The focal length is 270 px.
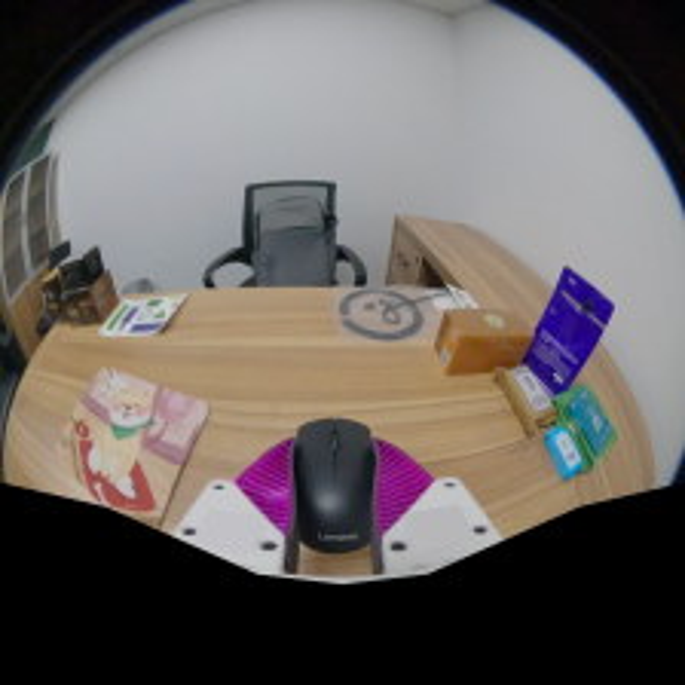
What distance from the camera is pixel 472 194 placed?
3.925 ft

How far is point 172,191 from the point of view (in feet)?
4.028

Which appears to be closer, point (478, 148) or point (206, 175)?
point (478, 148)

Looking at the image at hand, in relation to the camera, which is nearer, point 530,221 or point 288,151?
point 530,221

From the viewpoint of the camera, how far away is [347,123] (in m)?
1.130

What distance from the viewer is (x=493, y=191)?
1.000 meters

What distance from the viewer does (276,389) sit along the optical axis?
1.127 feet

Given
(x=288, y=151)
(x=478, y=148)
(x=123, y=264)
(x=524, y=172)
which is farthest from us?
(x=123, y=264)

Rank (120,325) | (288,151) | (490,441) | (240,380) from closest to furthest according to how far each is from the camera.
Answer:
1. (490,441)
2. (240,380)
3. (120,325)
4. (288,151)

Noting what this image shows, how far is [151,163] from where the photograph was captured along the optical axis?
1054mm

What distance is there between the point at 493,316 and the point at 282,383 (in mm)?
336

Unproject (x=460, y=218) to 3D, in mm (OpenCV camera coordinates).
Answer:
(703, -735, 1374)

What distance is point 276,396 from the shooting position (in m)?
0.335

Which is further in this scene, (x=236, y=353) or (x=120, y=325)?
(x=120, y=325)

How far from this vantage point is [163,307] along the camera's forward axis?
473 millimetres

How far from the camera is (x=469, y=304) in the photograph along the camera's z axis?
0.542 m

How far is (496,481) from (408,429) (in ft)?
0.445

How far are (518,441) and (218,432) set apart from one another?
391 millimetres

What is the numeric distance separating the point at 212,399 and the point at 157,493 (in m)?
0.153

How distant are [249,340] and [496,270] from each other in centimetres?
76.7

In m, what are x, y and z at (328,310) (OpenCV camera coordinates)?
(-0.026, -0.057, 0.491)

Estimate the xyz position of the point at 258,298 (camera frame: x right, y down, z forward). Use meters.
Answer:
(-0.169, -0.086, 0.513)

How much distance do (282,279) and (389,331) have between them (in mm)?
673
